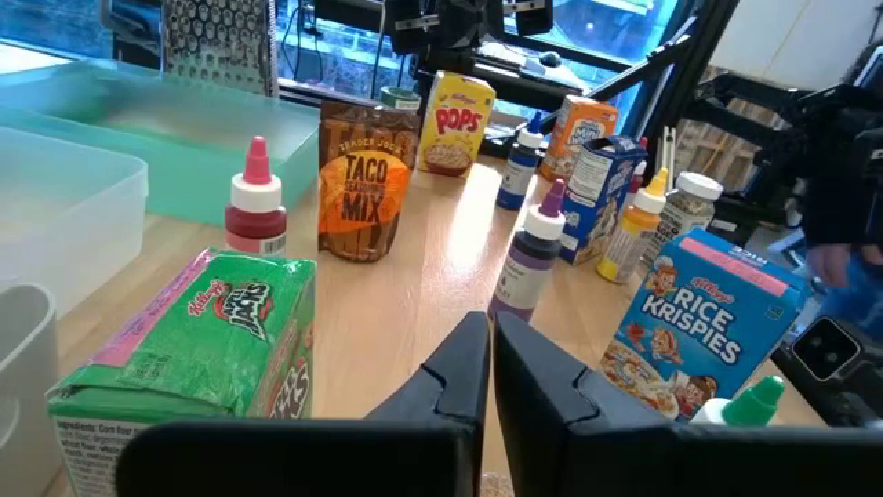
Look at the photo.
[INFO] lateral correction for the green cereal box @ column 210, row 356: left 6.8 cm
[INFO] L/R of the red-capped bottle @ column 255, row 220 w.r.t. gripper: left
[INFO] remaining stroke from the gripper tips to the red-capped bottle @ column 255, row 220: 15.0 cm
